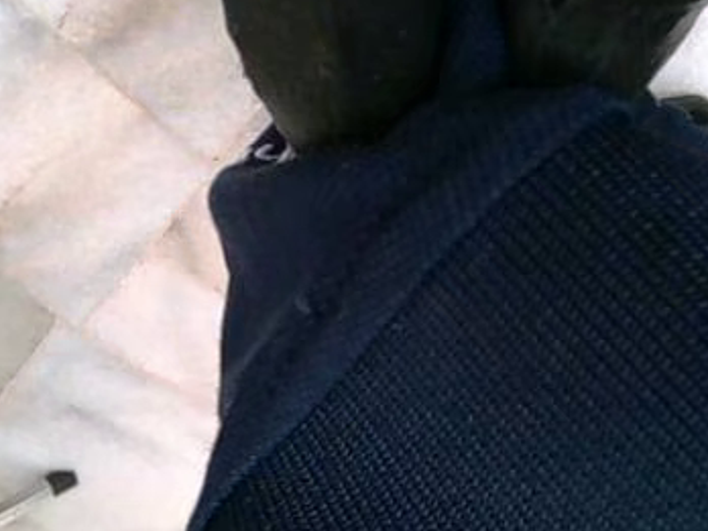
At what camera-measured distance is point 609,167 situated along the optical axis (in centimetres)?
6.5

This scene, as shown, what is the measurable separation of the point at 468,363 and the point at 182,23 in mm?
743

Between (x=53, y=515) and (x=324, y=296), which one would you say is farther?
(x=53, y=515)

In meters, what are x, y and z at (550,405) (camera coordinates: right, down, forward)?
(0.015, 0.011, 0.062)

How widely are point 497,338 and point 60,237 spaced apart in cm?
83.6

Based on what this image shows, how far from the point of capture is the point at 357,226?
70 millimetres

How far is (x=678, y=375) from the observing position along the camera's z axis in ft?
0.194

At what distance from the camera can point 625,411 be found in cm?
6.0

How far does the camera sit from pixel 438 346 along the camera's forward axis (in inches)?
2.59

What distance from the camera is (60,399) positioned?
3.008ft

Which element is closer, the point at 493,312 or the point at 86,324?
the point at 493,312

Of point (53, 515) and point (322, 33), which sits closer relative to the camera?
point (322, 33)

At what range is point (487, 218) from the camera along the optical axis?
0.065 meters

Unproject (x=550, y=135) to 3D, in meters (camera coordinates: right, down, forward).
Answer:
(0.016, -0.010, 0.065)

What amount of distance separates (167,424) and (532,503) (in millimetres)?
905

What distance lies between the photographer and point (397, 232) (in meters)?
0.068

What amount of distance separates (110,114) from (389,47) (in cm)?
76.8
